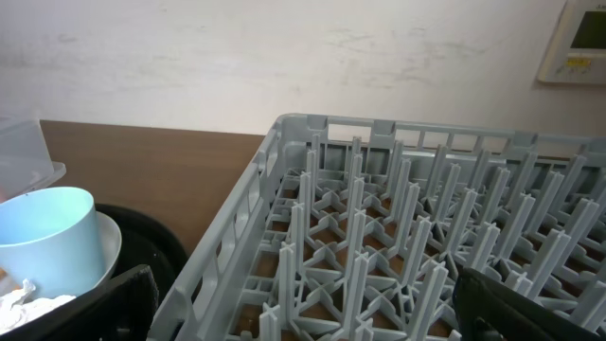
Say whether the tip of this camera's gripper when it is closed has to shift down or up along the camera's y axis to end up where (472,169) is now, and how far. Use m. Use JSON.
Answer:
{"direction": "up", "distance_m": 0.036}

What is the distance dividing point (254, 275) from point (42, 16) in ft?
2.14

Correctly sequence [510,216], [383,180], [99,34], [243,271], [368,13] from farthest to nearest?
[99,34] → [368,13] → [383,180] → [510,216] → [243,271]

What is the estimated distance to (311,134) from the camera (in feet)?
1.48

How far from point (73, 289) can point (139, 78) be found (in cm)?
49.1

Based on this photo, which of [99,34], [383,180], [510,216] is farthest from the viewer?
[99,34]

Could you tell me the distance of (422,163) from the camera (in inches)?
17.75

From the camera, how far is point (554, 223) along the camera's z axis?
1.236ft

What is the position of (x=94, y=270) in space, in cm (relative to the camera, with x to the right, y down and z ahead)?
(-16.5, 8.1, 24.4)

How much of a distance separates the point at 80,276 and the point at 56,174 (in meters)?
0.32

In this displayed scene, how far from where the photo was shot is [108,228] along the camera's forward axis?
315 millimetres

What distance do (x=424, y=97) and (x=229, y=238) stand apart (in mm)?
457

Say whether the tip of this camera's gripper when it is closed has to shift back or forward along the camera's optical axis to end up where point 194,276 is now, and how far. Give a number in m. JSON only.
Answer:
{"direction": "forward", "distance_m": 0.094}

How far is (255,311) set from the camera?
27.3 centimetres

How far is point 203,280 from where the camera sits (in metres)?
0.22

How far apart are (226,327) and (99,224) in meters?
0.18

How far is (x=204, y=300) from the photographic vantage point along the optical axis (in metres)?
0.21

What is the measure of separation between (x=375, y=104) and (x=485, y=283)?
0.53 meters

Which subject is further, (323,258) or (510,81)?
(510,81)

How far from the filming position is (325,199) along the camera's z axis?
0.40 m

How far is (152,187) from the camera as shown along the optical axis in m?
0.46

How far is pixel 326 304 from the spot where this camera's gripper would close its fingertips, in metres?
0.19

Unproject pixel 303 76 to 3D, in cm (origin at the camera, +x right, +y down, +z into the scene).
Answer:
(0.6, -17.2, 56.7)

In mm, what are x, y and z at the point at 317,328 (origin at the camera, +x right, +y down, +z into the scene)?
(14, 129, 248)

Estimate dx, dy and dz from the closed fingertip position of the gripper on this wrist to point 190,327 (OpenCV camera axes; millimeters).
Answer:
(-67, 62, 92)

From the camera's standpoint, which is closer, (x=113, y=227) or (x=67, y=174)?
(x=113, y=227)
